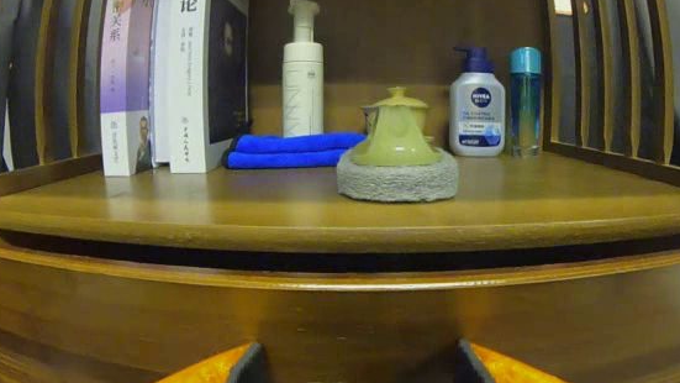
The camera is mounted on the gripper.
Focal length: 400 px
The segment joining the drawer @ column 357, row 324 and the point at column 285, row 135 has a length of 31.5 centimetres.
The scene depth at the countertop @ column 357, row 213 is 19.8 centimetres.
The distance from the point at column 665, row 132 to the countertop @ column 357, row 213 is 27.9 centimetres.
The point at column 368, row 156 has a depth from the camera of 22.6 centimetres.
Looking at the drawer @ column 357, row 324 and the point at column 502, row 22, what sits nearer the lens is the drawer @ column 357, row 324.
distance from the point at column 649, row 303 to the point at column 606, row 381 is roughly 4.8 centimetres
The vector from the point at column 368, row 156 to the point at column 663, row 342 has a length of 19.8 centimetres.
Looking through the camera, the point at column 649, row 303 is about 13.2 centimetres away.
